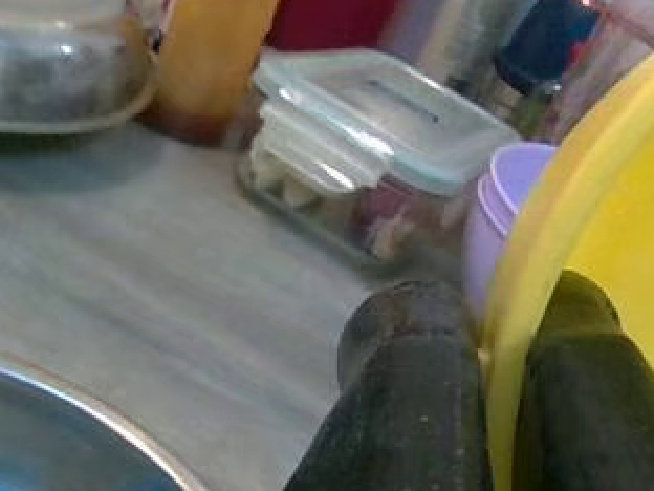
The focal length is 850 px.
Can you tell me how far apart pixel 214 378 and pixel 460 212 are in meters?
0.144

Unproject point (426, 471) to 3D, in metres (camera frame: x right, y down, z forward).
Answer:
(0.007, 0.016, 0.061)

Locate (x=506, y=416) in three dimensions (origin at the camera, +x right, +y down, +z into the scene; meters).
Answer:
(0.016, 0.015, 0.075)

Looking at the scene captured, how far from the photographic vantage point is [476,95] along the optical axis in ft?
1.970

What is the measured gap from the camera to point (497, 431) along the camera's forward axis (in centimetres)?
7.6

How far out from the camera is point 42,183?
0.322 metres

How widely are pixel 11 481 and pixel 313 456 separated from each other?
0.469 ft

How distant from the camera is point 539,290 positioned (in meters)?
0.076

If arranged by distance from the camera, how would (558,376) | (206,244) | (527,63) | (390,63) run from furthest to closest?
(527,63) > (390,63) > (206,244) > (558,376)

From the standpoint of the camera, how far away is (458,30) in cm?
59.4

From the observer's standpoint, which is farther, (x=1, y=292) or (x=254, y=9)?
(x=254, y=9)

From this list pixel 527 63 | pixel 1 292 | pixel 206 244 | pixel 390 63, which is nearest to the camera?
pixel 1 292

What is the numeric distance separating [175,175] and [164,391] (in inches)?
5.23

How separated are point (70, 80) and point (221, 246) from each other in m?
0.083

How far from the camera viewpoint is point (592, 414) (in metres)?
0.064

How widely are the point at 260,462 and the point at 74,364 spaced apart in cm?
6.0

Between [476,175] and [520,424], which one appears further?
[476,175]

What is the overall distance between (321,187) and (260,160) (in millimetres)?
39

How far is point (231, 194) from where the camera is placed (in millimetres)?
373

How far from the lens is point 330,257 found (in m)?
0.360

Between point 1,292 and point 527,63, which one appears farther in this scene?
point 527,63

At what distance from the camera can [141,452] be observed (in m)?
0.189

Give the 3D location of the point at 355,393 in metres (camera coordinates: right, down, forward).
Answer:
(0.002, 0.012, 0.070)
